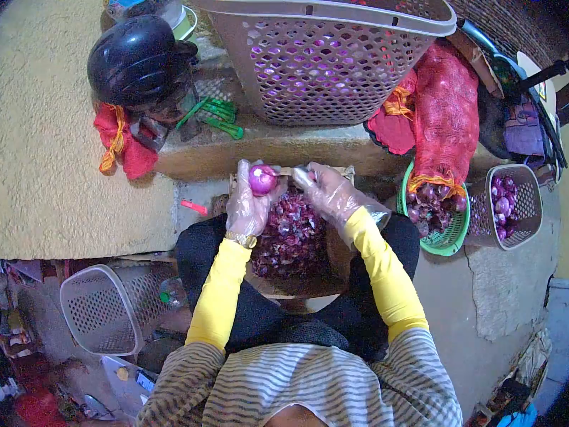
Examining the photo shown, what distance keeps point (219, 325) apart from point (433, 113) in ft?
2.479

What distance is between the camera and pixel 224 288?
35.8 centimetres

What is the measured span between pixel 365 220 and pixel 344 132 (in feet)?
1.067

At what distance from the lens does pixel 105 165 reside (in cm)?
43.3

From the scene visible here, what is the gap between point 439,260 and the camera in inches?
35.26

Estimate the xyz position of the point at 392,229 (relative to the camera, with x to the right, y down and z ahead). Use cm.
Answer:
(21.6, 3.1, 39.9)

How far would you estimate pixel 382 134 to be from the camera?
545 mm

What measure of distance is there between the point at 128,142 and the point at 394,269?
0.669 metres

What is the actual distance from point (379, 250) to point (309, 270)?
1.698 ft

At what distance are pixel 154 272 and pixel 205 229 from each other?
287mm

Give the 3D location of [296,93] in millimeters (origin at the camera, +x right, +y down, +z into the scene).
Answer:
(27, -240, 393)

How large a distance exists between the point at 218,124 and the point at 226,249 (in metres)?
0.382

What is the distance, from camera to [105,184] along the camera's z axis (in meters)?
0.465

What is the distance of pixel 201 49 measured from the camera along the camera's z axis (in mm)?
607

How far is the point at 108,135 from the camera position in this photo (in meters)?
0.413

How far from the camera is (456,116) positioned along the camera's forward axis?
1.522 ft

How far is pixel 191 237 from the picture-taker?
0.656m

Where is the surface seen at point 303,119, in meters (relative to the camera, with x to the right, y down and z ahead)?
(0.048, -0.230, 0.507)
